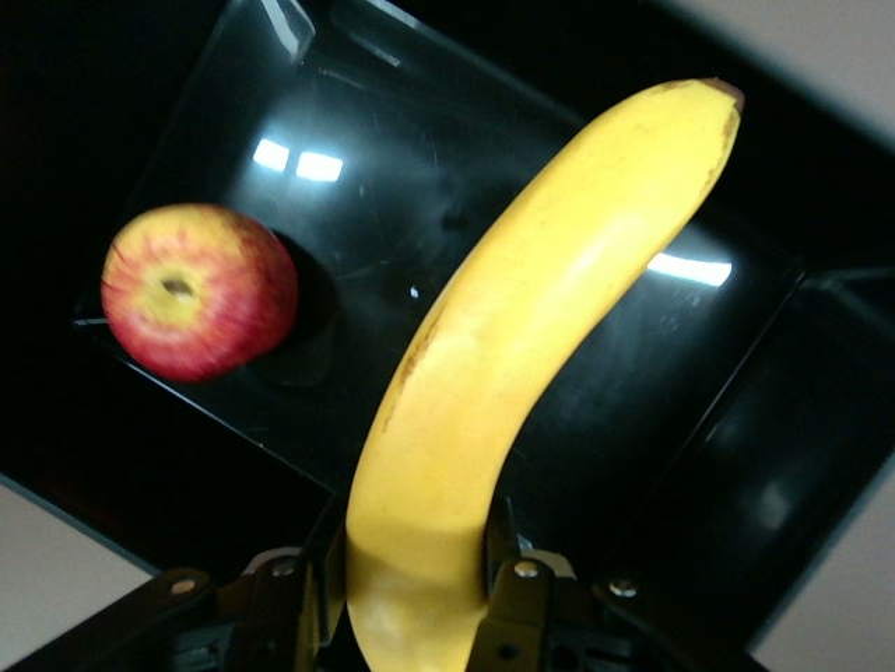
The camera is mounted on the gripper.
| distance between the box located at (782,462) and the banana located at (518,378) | 0.140 metres |
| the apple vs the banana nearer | The banana |
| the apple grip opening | 0.074 metres |
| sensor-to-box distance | 0.199 metres |
